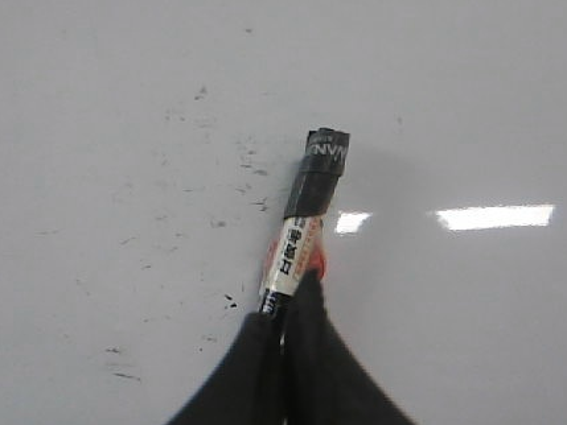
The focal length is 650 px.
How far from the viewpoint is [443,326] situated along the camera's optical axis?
321 mm

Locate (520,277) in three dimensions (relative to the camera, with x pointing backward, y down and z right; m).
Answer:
(-0.322, 0.033, 0.118)

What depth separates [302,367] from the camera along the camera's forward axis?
0.333 ft

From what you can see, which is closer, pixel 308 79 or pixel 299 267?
pixel 299 267

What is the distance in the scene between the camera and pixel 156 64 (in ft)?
1.089

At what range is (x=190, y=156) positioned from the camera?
1.077ft

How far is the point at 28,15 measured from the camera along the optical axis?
0.335 meters

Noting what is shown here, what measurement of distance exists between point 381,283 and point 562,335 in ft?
0.303

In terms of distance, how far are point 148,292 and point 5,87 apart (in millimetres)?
128

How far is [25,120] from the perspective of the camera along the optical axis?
0.332 metres

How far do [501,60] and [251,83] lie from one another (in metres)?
0.127

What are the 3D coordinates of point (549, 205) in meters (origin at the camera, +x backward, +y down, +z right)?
(-0.325, -0.004, 0.133)

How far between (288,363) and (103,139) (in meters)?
0.246

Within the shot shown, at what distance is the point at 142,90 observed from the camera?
0.331 m

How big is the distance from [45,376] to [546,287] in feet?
0.826

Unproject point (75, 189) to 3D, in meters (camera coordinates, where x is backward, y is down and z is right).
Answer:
(-0.328, -0.012, -0.105)

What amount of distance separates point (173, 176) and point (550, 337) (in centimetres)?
20.4

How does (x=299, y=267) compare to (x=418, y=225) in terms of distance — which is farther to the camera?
(x=418, y=225)

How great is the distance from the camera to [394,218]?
1.066 ft

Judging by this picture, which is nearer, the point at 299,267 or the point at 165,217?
the point at 299,267

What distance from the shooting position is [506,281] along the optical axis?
1.057 feet
